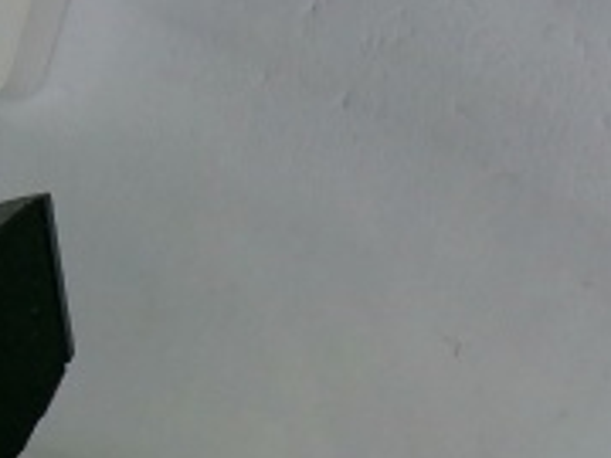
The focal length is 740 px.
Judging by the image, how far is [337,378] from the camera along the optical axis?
0.892 ft

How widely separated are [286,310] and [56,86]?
112mm

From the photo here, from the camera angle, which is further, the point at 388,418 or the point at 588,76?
the point at 388,418

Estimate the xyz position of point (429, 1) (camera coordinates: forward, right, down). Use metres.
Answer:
(0.249, 0.042, -0.077)

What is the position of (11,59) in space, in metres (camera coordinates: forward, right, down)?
(0.224, -0.089, -0.051)

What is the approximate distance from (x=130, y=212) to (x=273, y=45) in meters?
0.076

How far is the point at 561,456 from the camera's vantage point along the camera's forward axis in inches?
10.94

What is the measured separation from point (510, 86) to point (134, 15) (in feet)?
0.430

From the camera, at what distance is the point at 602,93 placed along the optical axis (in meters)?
0.255

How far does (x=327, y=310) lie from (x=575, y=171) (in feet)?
0.331

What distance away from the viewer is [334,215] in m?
0.262

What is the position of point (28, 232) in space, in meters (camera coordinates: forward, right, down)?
(0.092, -0.034, 0.000)

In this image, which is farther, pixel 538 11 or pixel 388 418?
pixel 388 418

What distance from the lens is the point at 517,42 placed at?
9.92 inches

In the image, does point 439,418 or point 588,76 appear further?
point 439,418

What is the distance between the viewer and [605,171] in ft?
0.852

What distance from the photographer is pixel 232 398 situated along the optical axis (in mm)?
273

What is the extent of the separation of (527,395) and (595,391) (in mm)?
26

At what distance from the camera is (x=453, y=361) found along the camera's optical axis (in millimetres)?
271

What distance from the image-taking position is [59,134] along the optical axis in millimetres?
256

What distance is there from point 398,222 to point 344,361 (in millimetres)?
55
